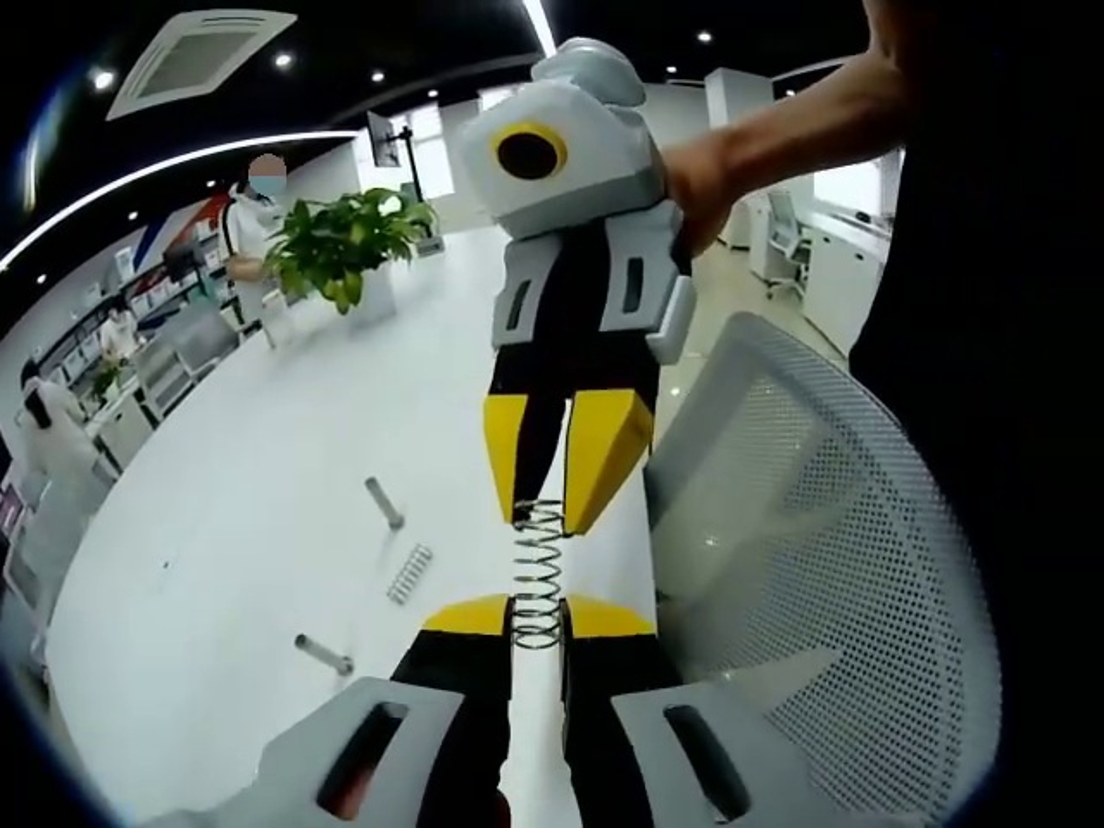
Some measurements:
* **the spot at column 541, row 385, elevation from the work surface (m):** 0.18
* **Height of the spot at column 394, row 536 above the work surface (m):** 0.00
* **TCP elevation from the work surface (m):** 0.13
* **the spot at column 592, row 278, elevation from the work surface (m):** 0.20
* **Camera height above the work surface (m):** 0.25
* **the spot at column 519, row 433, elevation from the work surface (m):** 0.17
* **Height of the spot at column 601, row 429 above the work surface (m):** 0.18
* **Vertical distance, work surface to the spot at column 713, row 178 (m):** 0.25
